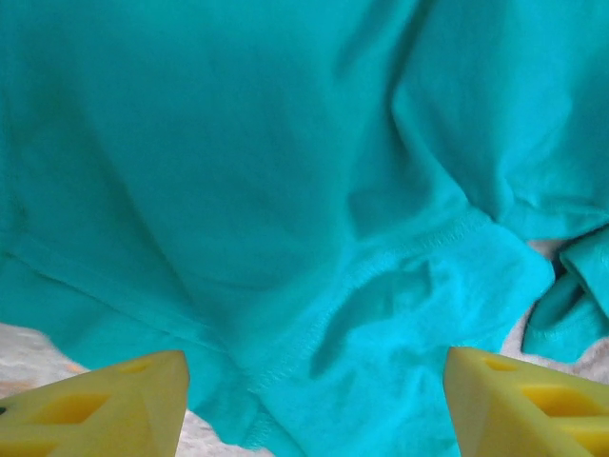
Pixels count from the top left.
distance from camera to the point at (206, 217) = 12.5 centimetres
the point at (425, 177) or the point at (176, 136) in front = The point at (176, 136)
farther from camera (the point at (88, 260) vs the point at (115, 417)) = The point at (88, 260)
